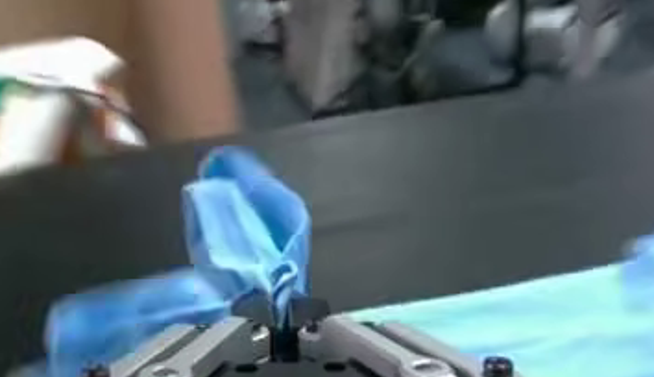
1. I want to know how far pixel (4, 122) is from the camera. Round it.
68 centimeters.
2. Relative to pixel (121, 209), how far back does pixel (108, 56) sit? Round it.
59 centimeters.
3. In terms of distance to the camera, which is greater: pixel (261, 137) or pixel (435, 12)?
Pixel (435, 12).
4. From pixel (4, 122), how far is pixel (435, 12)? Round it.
361 centimeters.
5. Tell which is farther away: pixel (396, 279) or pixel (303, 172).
Pixel (303, 172).
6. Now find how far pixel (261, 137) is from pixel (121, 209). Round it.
16 centimeters.
